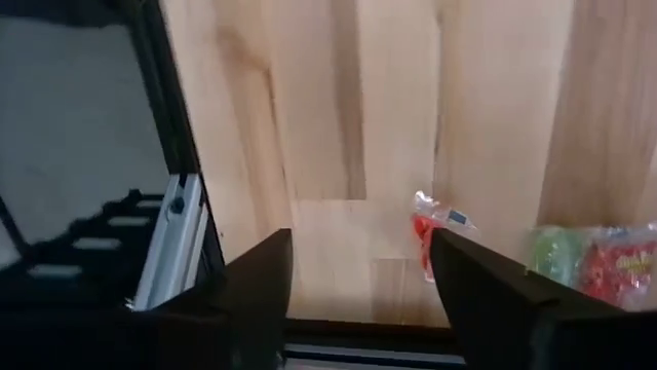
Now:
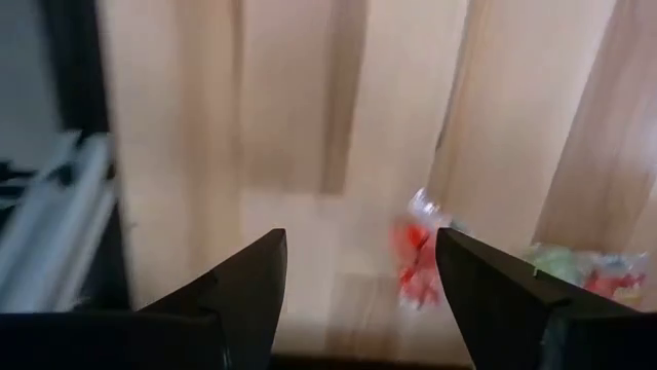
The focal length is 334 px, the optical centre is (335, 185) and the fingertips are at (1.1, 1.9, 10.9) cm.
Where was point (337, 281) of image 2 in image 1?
[372, 265]
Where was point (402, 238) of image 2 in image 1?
[417, 228]
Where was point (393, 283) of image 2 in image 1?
[418, 264]
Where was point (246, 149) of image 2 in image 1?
[289, 172]
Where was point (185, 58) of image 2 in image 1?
[237, 113]
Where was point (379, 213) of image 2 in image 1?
[396, 209]
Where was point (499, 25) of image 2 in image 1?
[469, 42]
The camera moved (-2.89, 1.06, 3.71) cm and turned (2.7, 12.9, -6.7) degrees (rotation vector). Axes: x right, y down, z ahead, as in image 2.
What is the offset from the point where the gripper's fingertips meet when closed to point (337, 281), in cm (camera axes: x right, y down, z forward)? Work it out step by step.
In image 1: (372, 265)
Lens distortion: small
With the camera's turn undone = (372, 265) rotated by (-2.7, -12.9, 6.7) degrees = (286, 282)
Disparity in x = 286 - 337 = -51 px
Pixels from centre = 286 - 335 = -49 px
Depth = (focal length * move right - pixels from centre * move ahead) / disparity = (334 * (-2.89) - (-49) * 3.71) / (-51) = (-965.26 - (-181.79)) / (-51) = -783.47 / (-51) = 15.4 cm
Right of the camera = (x - centre x) * depth / focal length = (337 - 335) * 15.4 / 334 = 0.1 cm
Down from the camera = (y - centre y) * depth / focal length = (281 - 185) * 15.4 / 334 = 4.4 cm
From the fingertips = (right, down, depth) - fingertips = (0.1, 4.4, 15.4) - (1.1, 1.9, 10.9) = (-1.0, 2.5, 4.5) cm
Between the fingers? no
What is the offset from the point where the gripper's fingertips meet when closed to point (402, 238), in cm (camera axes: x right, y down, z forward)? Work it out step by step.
In image 1: (417, 228)
Lens distortion: small
With the camera's turn undone = (417, 228) rotated by (-2.7, -12.9, 6.7) degrees = (334, 248)
Disparity in x = 334 - 402 = -68 px
Pixels from centre = 334 - 335 = -1 px
Depth = (focal length * move right - pixels from centre * move ahead) / disparity = (334 * (-2.89) - (-1) * 3.71) / (-68) = (-965.26 - (-3.71)) / (-68) = -961.55 / (-68) = 14.1 cm
Right of the camera = (x - centre x) * depth / focal length = (402 - 335) * 14.1 / 334 = 2.8 cm
Down from the camera = (y - centre y) * depth / focal length = (238 - 185) * 14.1 / 334 = 2.2 cm
From the fingertips = (right, down, depth) - fingertips = (2.8, 2.2, 14.1) - (1.1, 1.9, 10.9) = (1.7, 0.3, 3.2) cm
Between the fingers? no
